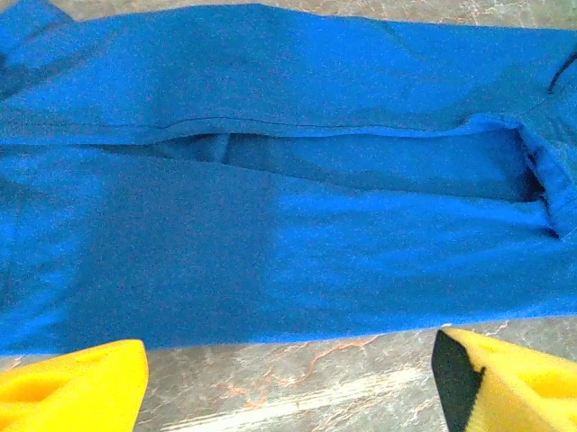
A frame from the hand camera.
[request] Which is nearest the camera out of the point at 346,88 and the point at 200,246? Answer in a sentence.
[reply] The point at 200,246 is closer to the camera.
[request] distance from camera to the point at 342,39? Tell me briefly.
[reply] Roughly 0.280 m.
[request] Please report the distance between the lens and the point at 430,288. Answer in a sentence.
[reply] It's 0.268 m away.
